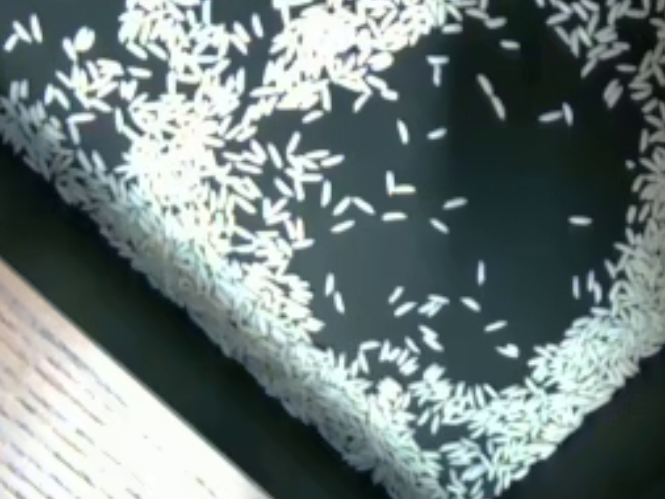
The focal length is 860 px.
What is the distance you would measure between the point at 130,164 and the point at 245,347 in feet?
0.19

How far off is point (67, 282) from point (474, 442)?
12.1 centimetres

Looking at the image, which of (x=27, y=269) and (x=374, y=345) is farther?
(x=374, y=345)

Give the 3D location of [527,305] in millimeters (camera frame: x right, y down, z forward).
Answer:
(57, 17, 244)

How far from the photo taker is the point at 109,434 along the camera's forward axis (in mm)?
262

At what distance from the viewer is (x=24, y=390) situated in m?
0.26

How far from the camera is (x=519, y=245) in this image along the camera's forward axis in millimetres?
242

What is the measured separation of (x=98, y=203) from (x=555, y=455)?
5.88 inches

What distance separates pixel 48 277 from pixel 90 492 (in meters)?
0.08

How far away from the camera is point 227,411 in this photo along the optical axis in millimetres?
240

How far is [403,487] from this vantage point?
0.832ft

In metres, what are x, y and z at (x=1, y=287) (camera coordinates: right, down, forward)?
(-0.091, 0.011, 0.257)

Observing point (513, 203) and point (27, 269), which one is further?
point (513, 203)

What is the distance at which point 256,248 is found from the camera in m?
0.25

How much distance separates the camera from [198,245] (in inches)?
9.72

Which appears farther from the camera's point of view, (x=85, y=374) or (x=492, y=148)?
(x=85, y=374)

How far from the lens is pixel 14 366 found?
0.853ft

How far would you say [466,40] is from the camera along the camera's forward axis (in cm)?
23.5

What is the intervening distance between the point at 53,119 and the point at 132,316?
0.06 metres

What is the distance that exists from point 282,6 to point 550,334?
0.387ft

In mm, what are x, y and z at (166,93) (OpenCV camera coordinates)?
(-43, -41, 242)
